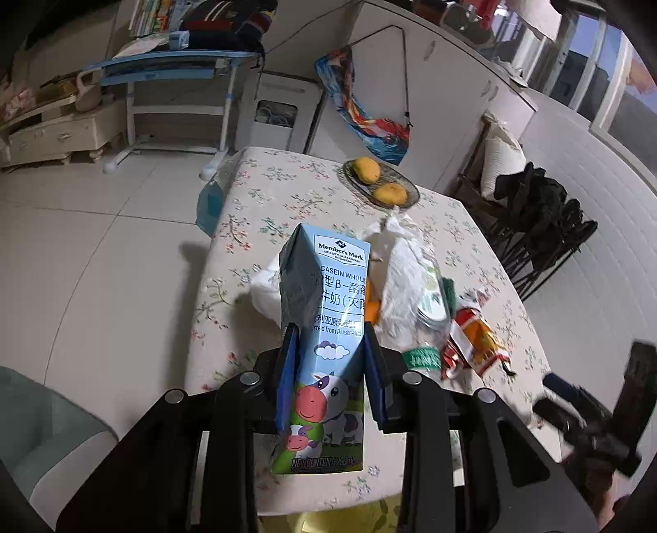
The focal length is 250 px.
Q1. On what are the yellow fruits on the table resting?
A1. In a dark wire basket

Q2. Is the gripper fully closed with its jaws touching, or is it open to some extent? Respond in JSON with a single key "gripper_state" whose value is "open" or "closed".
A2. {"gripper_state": "open"}

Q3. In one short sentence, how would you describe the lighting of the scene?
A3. The scene is lit well enough for the objects on the table to be clearly visible.

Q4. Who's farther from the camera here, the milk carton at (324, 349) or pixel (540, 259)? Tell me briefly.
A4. Farther: pixel (540, 259)

